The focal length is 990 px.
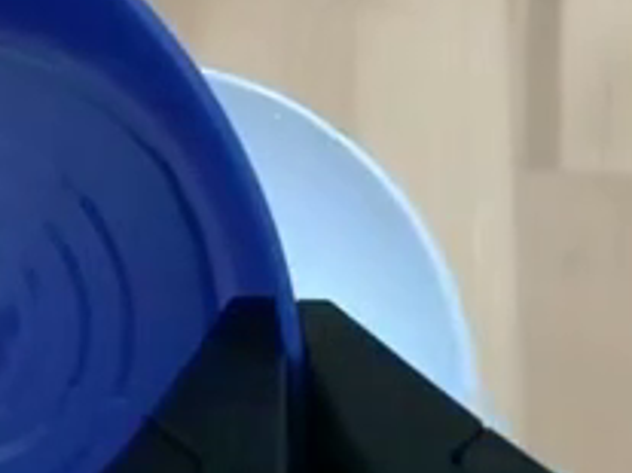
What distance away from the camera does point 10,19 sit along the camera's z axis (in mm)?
120

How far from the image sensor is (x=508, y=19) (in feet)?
1.012

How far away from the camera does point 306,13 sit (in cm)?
31.0

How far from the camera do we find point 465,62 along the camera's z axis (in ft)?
0.990

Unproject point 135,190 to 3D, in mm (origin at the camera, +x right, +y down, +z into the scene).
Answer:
(-24, -6, 126)

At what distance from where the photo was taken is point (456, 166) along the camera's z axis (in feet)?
0.938

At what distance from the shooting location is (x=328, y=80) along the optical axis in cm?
29.9

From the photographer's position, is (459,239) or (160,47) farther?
(459,239)

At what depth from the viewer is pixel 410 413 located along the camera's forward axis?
7.9 cm

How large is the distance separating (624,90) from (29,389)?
0.715 feet

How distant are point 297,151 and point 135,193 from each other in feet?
0.319

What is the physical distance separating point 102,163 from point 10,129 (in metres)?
0.013

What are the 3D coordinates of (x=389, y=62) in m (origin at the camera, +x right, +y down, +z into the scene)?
(0.021, -0.053, 0.301)

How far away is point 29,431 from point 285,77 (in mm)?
185

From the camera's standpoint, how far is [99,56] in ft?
0.395

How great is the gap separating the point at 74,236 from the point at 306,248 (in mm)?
96

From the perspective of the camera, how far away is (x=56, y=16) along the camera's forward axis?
0.384 ft

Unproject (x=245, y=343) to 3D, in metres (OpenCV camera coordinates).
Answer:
(-0.007, 0.010, 0.092)
